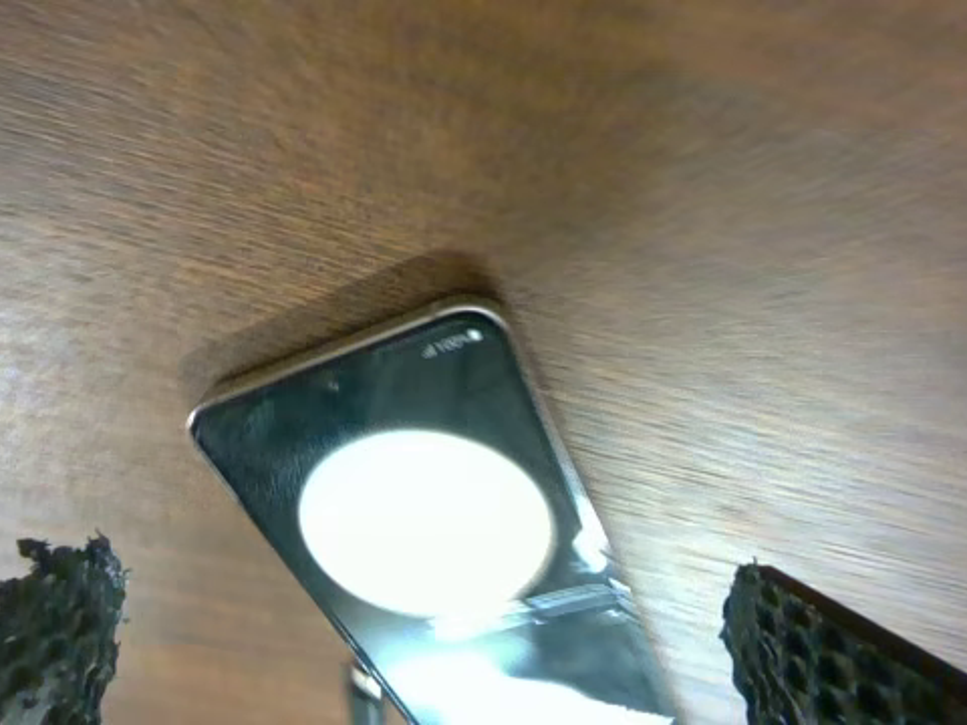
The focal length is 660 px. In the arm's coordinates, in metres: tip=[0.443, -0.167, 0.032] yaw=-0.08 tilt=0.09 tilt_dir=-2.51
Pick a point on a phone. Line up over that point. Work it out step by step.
Phone: at (379, 444)
Spot straight below the gripper: (445, 441)
Error right in the picture ≈ -0.013 m
Error up in the picture ≈ -0.002 m
Picture right, in the arm's axes = (cos(yaw), sin(yaw)) = (cos(-0.08), sin(-0.08)) = (0.997, -0.080)
Picture up, in the arm's axes = (-sin(yaw), cos(yaw)) = (0.080, 0.997)
Move = error right · picture right + error up · picture up = -0.013 · (0.997, -0.080) + (-0.002) · (0.080, 0.997) = (-0.013, -0.001) m
Target = tip + move = (0.443, -0.167) + (-0.013, -0.001) = (0.430, -0.168) m
Distance to move = √((-0.013)² + (-0.001)²) = 0.013 m
Lined up already (within 0.02 m)? 0.013 < 0.02, so yes
